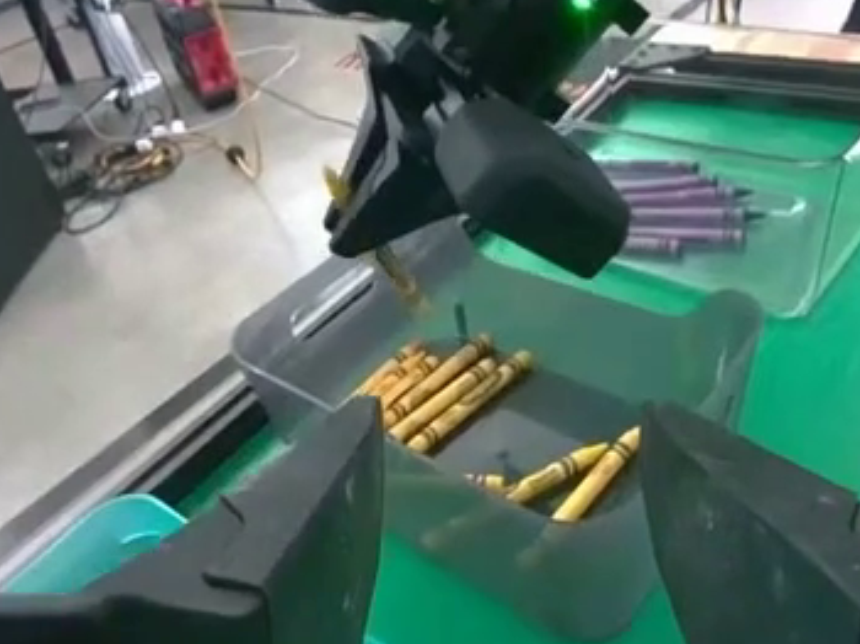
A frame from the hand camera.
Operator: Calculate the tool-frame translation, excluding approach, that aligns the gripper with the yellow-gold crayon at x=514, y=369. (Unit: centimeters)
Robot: The gripper should go 2.6 cm right and 12.1 cm down.
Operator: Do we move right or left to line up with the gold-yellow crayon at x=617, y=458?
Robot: Right, that's it.
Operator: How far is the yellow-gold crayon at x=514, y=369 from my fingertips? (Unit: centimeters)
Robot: About 30.3 cm.
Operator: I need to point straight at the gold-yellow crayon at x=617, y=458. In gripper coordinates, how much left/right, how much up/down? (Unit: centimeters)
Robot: Shift 6.6 cm right and 13.2 cm down.
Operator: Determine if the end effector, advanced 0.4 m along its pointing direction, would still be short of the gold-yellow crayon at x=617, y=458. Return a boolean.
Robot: False
